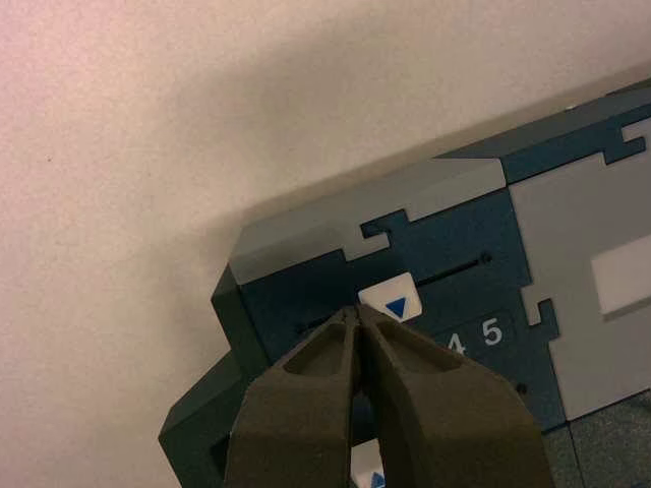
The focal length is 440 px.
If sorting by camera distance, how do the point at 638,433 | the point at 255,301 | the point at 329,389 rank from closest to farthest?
1. the point at 329,389
2. the point at 255,301
3. the point at 638,433

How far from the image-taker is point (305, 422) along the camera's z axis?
0.072m

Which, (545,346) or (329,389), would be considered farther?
(545,346)

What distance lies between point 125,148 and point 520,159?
17.9 centimetres

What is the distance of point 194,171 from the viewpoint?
0.222 m

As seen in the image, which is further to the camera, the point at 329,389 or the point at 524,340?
the point at 524,340

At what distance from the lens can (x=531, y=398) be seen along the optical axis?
0.553 ft

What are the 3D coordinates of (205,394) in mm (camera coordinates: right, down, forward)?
(-44, 55, 161)

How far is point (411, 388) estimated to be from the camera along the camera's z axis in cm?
8.1

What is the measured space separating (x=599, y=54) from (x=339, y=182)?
0.157 metres

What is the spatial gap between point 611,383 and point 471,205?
0.095m

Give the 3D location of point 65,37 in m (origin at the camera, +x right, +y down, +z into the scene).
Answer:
(-0.121, -0.097, 0.205)

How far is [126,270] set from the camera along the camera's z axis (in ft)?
0.743

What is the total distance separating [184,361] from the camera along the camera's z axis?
23.8 cm

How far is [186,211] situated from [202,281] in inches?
1.46

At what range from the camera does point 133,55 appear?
21.0 cm

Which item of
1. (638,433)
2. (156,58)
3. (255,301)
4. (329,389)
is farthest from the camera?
(156,58)

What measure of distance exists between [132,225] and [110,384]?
0.088 meters

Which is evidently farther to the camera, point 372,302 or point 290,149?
point 290,149

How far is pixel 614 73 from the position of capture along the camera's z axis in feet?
0.777

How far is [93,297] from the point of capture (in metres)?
0.227

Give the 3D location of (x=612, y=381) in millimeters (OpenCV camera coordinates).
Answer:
(114, 55, 172)

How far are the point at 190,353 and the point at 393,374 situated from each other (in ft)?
0.571
